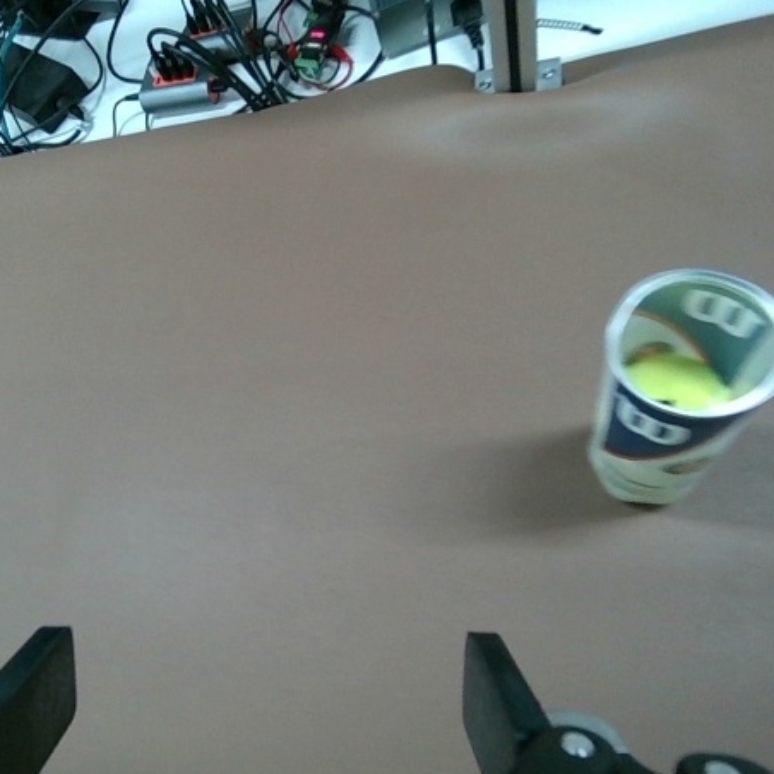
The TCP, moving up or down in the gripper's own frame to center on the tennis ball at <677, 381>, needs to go 6.6 centimetres up.
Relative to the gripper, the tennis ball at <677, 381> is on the right.
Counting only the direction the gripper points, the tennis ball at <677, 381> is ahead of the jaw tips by 18.5 centimetres.
